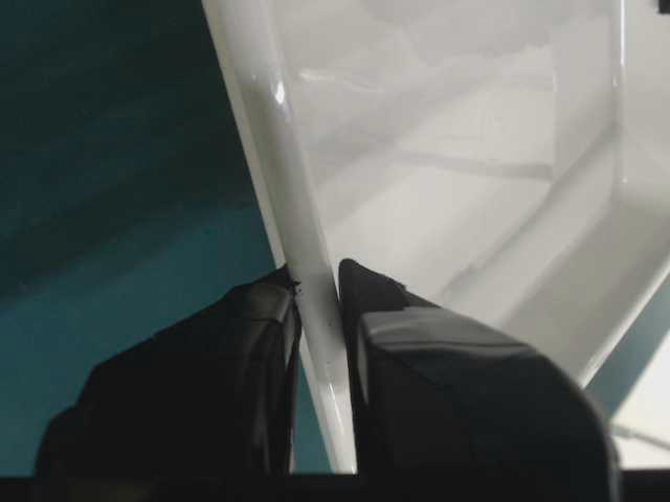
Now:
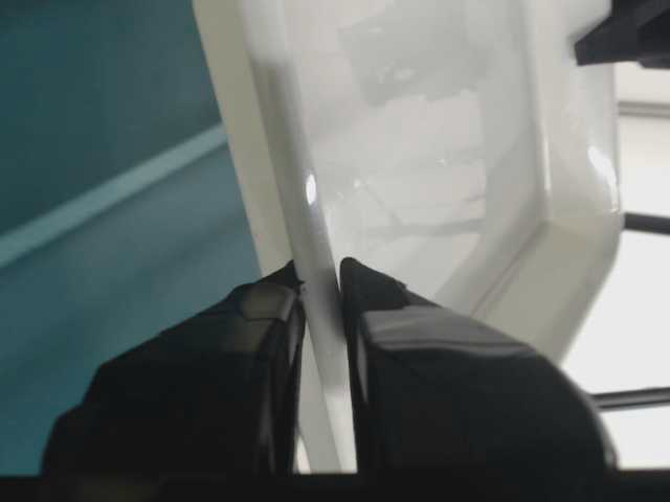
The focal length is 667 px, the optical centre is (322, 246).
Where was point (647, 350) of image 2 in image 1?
out of view
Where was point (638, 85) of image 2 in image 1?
out of view
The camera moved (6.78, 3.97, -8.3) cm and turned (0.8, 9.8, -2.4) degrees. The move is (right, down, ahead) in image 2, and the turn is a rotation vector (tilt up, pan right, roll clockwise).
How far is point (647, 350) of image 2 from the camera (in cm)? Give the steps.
In image 1: out of view, so can't triangulate
Estimated depth ~ 114.9 cm
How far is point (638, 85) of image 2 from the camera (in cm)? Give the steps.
In image 1: out of view, so can't triangulate
Estimated depth ~ 111.4 cm
